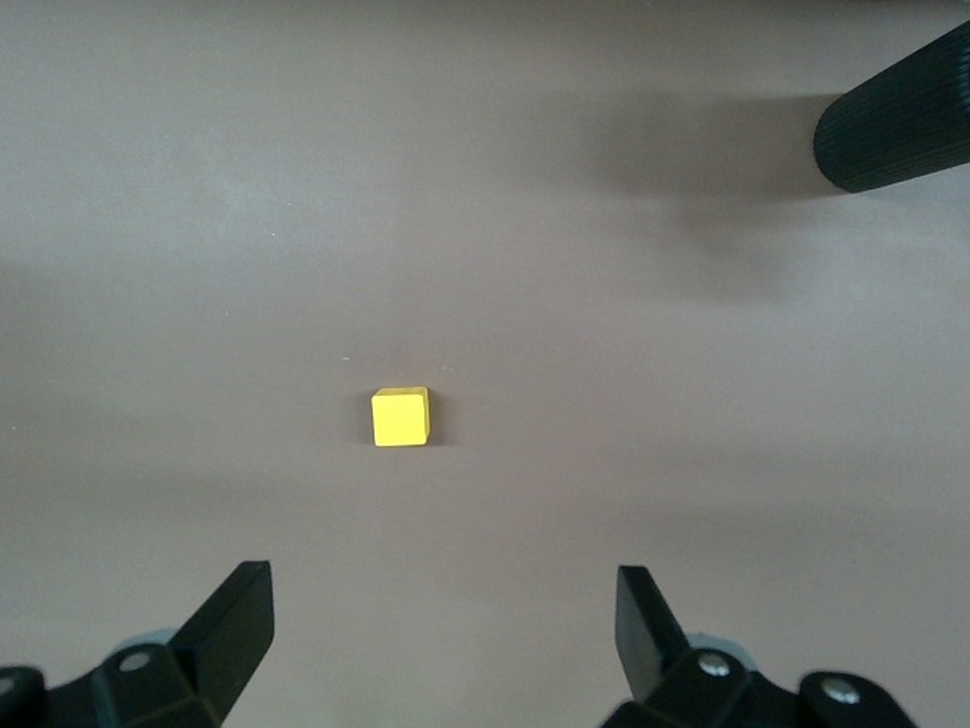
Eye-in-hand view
gripper aperture needed for the block near (402,417), in millimetres? Number only.
=> 54
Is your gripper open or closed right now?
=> Your gripper is open, with its two fingers spread apart.
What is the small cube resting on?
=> The cube is resting on a plain grey-brown surface.
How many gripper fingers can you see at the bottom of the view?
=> There are two gripper fingers in view.
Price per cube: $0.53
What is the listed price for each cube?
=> $0.53 per cube
distance camera the block near (402,417)
Measure in millimetres. Number only.
=> 556
